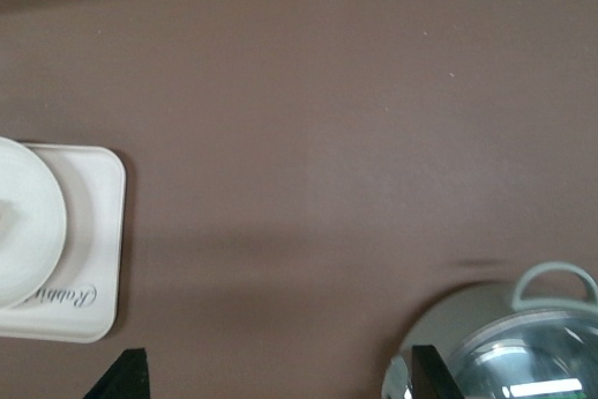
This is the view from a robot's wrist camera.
The arm's lateral step to align the jaws with the pot at (538, 375) is 24 centimeters to the right.
Counting only the direction the gripper points, the pot at (538, 375) is ahead of the jaw tips by 25 centimeters.
